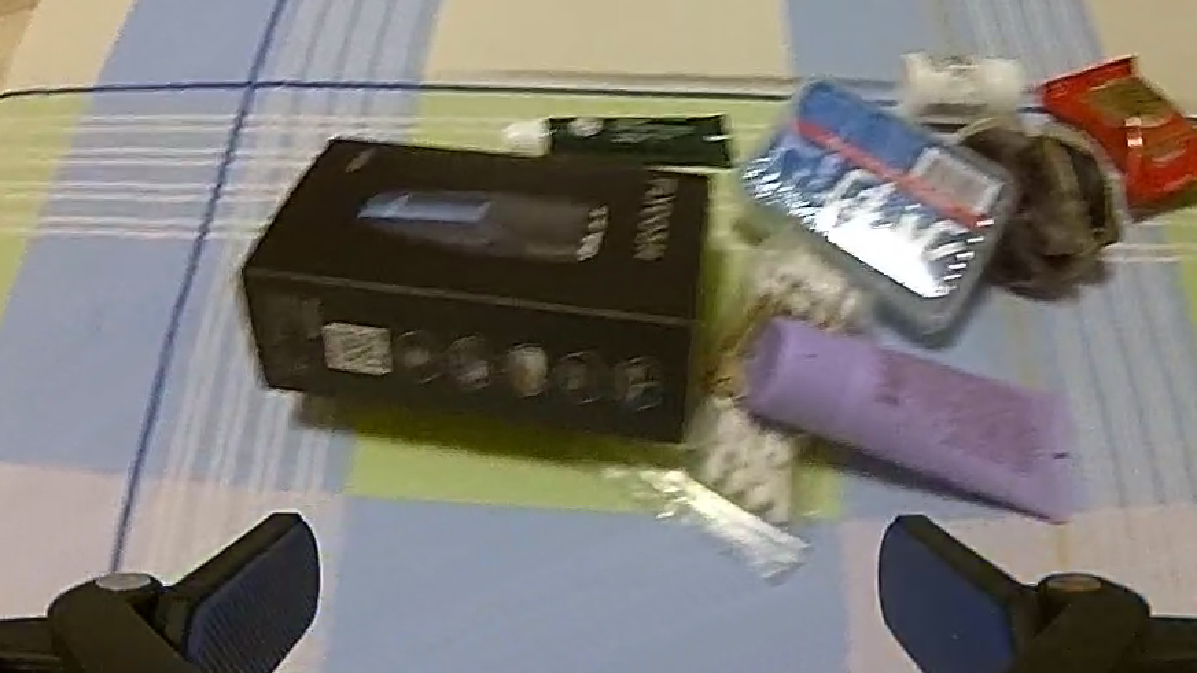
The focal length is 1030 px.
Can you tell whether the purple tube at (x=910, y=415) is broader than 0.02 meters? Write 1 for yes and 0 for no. 1
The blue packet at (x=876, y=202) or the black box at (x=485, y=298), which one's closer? The black box.
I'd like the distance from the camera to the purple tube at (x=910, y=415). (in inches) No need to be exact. 11 inches.
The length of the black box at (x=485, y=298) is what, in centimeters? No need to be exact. 13 centimeters.
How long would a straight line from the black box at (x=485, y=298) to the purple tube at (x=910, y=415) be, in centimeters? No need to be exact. 12 centimeters.
